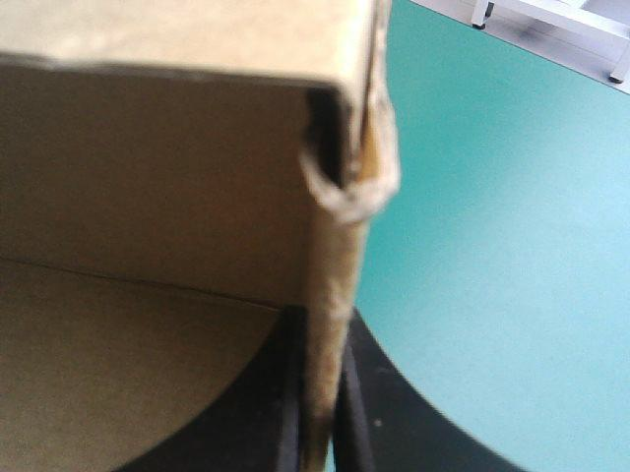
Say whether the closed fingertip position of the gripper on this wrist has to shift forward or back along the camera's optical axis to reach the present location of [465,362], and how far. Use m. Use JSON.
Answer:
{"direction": "forward", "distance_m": 0.113}

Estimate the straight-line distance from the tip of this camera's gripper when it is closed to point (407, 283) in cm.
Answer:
14.6

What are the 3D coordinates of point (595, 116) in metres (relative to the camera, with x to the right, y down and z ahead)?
(0.204, -0.070, 0.356)

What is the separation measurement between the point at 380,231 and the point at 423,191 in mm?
44

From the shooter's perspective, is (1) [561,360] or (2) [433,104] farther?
(2) [433,104]

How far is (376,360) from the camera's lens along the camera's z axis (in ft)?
0.302

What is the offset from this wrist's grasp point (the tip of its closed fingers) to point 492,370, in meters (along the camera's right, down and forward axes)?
(0.084, 0.043, 0.112)

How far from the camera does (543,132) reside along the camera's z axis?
343mm

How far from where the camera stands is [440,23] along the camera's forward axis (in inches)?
16.88

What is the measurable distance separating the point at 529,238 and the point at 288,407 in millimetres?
246

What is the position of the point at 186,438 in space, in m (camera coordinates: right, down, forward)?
(-0.017, 0.031, 0.066)

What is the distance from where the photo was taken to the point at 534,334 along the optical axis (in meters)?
0.247

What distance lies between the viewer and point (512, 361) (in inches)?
9.37

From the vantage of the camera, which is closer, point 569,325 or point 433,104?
point 569,325

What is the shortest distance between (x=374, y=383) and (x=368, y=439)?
0.057 feet

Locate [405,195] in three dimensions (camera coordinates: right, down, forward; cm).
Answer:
(5.6, -1.1, 29.9)

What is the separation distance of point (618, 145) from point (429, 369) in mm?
223

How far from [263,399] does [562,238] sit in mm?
259

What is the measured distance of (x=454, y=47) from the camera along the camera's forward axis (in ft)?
1.328

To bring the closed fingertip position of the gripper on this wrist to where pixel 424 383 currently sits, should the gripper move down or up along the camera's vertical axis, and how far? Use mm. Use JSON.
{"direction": "down", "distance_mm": 47}

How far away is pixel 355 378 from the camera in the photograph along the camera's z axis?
85mm

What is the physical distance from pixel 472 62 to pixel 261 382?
1.215 ft

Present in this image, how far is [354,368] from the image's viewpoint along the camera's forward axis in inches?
3.48

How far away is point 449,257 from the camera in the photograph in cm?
27.2

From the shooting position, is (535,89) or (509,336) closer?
(509,336)
